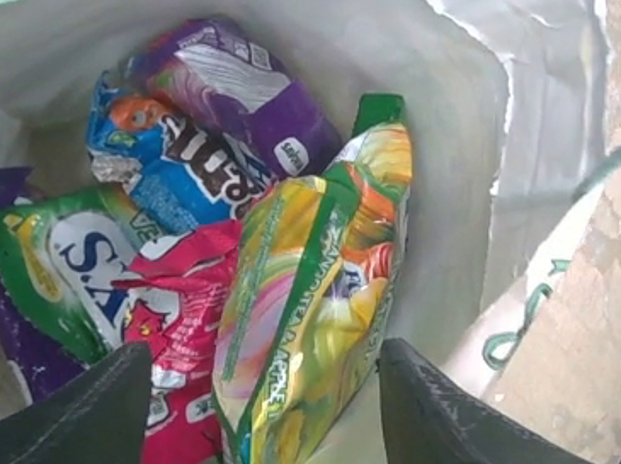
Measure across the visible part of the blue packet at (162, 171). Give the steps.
Physical span ≈ 3.8 cm
Opposite edges: (142, 207), (191, 122)
Apparent span = √((191 - 142)² + (207 - 122)²) = 98 px
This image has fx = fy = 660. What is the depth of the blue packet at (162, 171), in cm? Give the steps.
Distance = focal length × physical span / apparent span = 660 × 3.8 / 98 = 25.6 cm
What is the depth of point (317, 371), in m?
0.208
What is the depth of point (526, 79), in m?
0.192
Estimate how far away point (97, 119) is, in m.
0.253
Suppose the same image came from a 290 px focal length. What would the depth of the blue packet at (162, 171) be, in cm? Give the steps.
Distance = focal length × physical span / apparent span = 290 × 3.8 / 98 = 11.2 cm
